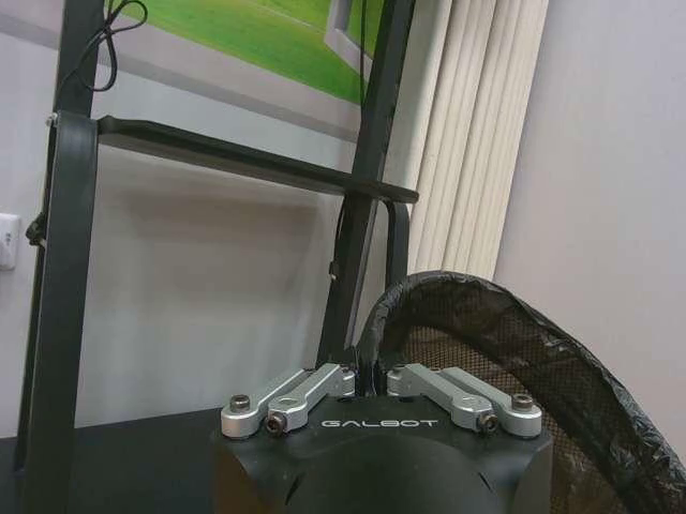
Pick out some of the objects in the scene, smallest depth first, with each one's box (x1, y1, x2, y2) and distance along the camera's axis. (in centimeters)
- black metal TV stand: [0, 0, 418, 514], 44.6 cm
- black cable: [55, 0, 148, 104], 51.7 cm
- white wall socket: [0, 213, 20, 270], 63.6 cm
- black cable: [329, 199, 345, 281], 83.7 cm

